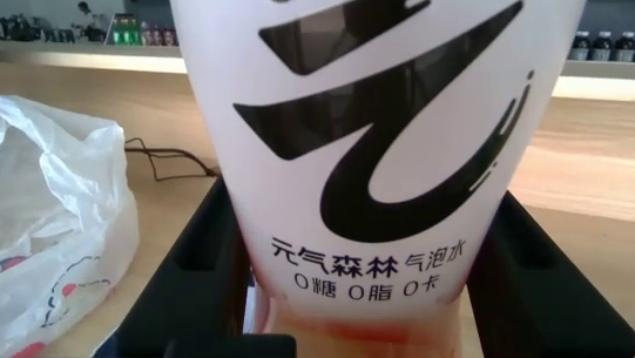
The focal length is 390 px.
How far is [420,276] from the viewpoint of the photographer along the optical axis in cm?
7.9

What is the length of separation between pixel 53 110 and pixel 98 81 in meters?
0.26

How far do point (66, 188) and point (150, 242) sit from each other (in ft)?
0.33

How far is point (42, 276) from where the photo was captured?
0.29 meters

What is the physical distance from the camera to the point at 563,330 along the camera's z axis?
0.07 meters

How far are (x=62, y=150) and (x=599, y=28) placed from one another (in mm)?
1990

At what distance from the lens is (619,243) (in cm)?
39.9

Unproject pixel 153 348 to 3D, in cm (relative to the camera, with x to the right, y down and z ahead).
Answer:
(-2.7, 2.8, 6.4)

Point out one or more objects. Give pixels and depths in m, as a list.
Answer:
- bottle [385,110]: 0.055 m

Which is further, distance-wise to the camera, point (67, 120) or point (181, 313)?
point (67, 120)

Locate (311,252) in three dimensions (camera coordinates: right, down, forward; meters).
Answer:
(-0.001, 0.015, 0.076)

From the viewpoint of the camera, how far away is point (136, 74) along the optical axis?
0.59 metres

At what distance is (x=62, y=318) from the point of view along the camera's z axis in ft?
0.95

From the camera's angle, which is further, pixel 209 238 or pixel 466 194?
pixel 209 238

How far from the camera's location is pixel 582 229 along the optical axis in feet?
1.39

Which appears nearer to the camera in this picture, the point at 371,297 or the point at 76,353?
the point at 371,297

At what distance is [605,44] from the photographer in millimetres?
1556
